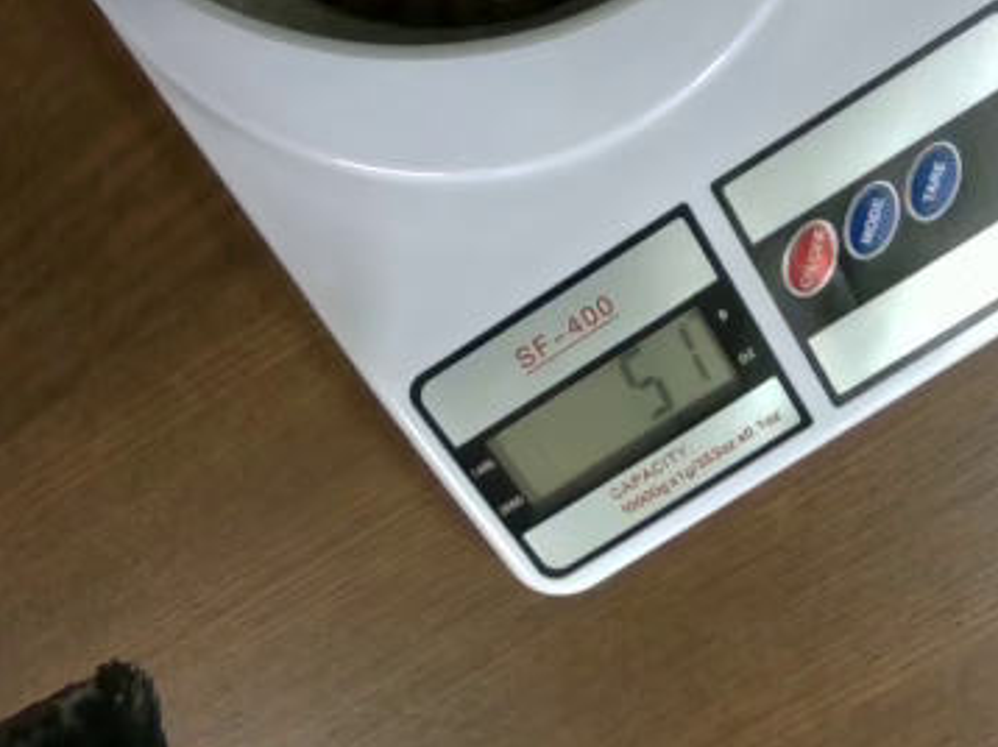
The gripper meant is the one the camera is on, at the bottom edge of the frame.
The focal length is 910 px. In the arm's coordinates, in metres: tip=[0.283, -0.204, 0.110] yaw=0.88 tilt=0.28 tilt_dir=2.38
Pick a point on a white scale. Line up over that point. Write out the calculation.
White scale: at (659, 218)
Going straight down, the gripper lands at: (587, 482)
Offset right in the picture ≈ 0.014 m
Offset up in the picture ≈ 0.056 m
Picture right, in the arm's axes = (cos(yaw), sin(yaw)) = (cos(0.88), sin(0.88)) = (0.637, 0.771)
Picture up, in the arm's axes = (-sin(yaw), cos(yaw)) = (-0.771, 0.637)
Move = offset right × picture right + offset up × picture up = 0.014 × (0.637, 0.771) + 0.056 × (-0.771, 0.637) = (-0.034, 0.046) m
Goal = tip + move = (0.283, -0.204) + (-0.034, 0.046) = (0.249, -0.158) m
Distance to move = √((-0.034)² + 0.046²) = 0.057 m
Lined up before moving (within 0.02 m)? 0.057 ≥ 0.02, so no
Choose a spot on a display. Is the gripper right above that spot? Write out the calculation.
Display: at (620, 408)
Going straight down, the gripper lands at: (587, 482)
Offset right in the picture ≈ 0.007 m
Offset up in the picture ≈ 0.016 m
Picture right, in the arm's axes = (cos(yaw), sin(yaw)) = (cos(0.88), sin(0.88)) = (0.637, 0.771)
Picture up, in the arm's axes = (-sin(yaw), cos(yaw)) = (-0.771, 0.637)
Move = offset right × picture right + offset up × picture up = 0.007 × (0.637, 0.771) + 0.016 × (-0.771, 0.637) = (-0.008, 0.016) m
Goal = tip + move = (0.283, -0.204) + (-0.008, 0.016) = (0.275, -0.188) m
Distance to move = √((-0.008)² + 0.016²) = 0.018 m
Lined up (within 0.02 m)? 0.018 < 0.02, so yes
